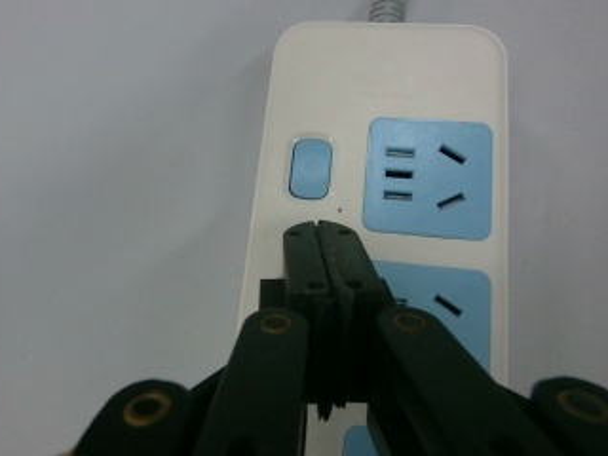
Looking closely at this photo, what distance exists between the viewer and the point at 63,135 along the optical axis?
6.37 inches

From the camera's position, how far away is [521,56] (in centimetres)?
16.1

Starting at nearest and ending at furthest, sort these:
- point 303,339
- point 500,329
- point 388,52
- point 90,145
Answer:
point 303,339 → point 500,329 → point 388,52 → point 90,145

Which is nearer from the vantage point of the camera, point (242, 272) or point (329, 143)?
point (329, 143)

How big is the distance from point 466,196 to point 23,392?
0.16m

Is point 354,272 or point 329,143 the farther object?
point 329,143

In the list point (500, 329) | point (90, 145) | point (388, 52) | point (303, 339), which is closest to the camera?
point (303, 339)

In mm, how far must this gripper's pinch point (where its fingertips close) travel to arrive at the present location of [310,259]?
27

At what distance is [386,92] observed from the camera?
0.13 meters

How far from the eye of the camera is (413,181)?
0.12 meters

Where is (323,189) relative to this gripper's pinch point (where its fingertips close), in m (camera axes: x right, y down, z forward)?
(0.001, -0.018, 0.008)

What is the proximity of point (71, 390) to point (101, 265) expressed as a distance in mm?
44

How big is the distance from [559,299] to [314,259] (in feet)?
0.32

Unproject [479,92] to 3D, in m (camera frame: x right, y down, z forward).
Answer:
(0.052, -0.040, 0.124)

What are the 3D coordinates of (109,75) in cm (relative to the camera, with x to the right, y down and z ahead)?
(-8.2, -6.4, 16.8)

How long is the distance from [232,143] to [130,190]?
44mm

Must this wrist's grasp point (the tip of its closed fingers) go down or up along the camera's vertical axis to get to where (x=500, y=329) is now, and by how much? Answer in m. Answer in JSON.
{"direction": "down", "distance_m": 0.020}

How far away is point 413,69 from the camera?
0.13 m

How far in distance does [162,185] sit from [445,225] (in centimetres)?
10.2

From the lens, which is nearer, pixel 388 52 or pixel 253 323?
pixel 253 323

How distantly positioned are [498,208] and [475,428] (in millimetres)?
80

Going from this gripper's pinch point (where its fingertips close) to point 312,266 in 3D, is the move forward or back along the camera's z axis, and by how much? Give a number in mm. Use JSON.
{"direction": "back", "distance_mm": 29}

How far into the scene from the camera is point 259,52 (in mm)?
166

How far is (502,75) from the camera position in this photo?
0.414 feet

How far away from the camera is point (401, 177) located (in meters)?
0.12

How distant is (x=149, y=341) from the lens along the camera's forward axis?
141mm

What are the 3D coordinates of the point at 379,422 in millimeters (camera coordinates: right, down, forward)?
(13, 34, 73)
